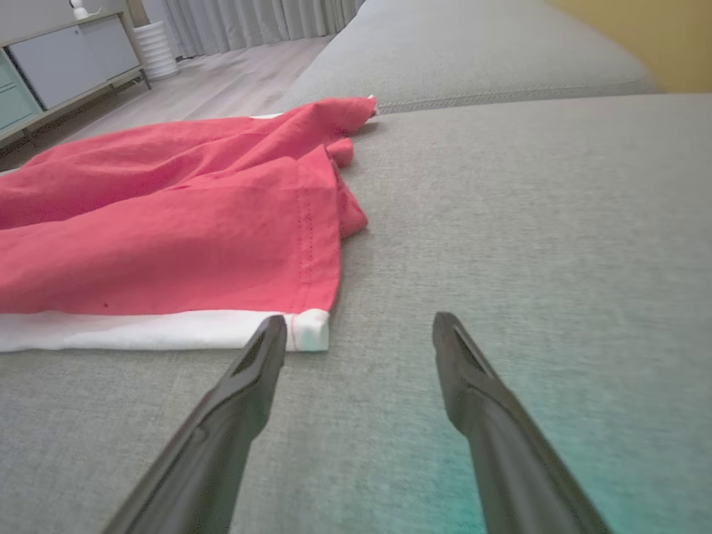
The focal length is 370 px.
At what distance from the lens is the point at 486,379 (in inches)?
3.14

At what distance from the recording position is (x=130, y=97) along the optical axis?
2.629m

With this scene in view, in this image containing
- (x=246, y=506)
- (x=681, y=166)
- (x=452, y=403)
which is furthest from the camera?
(x=681, y=166)

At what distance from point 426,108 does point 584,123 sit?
0.928 feet

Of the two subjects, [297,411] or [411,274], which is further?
[411,274]

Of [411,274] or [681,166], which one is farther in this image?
[681,166]

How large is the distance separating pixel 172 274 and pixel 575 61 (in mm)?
575

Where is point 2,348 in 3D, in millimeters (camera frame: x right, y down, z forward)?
(-178, 41, 174)

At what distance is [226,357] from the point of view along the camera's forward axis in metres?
0.150

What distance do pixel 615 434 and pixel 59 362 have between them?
0.224 meters

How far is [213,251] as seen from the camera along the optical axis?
163 millimetres

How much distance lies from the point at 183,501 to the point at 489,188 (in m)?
0.202

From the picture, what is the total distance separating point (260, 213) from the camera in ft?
0.550

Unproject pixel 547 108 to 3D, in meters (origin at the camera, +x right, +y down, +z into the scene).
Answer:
(0.154, -0.127, 0.302)

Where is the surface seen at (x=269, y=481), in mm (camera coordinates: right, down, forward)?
(-28, 70, 113)

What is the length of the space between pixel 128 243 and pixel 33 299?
55 mm

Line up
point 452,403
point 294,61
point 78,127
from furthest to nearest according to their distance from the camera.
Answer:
point 294,61, point 78,127, point 452,403

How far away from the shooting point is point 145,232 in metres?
0.163

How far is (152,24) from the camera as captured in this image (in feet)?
9.129

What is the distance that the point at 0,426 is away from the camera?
5.66 inches

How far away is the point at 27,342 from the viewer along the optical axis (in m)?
0.174

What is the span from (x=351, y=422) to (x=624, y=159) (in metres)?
0.220

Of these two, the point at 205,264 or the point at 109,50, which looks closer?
the point at 205,264
